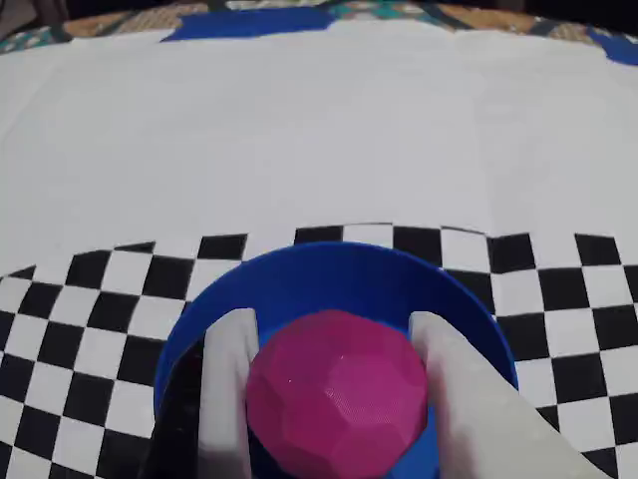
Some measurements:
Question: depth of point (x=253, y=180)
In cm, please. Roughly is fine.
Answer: Approximately 25 centimeters.

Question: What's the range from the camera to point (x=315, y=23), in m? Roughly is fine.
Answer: I'd estimate 0.35 meters.

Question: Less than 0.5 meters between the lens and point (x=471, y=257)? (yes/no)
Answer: Yes

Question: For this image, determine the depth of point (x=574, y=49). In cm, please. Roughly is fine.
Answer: Somewhere near 34 centimeters.

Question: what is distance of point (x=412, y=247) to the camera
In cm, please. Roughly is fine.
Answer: Looks like 22 centimeters.

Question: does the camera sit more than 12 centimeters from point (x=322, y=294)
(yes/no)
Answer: Yes

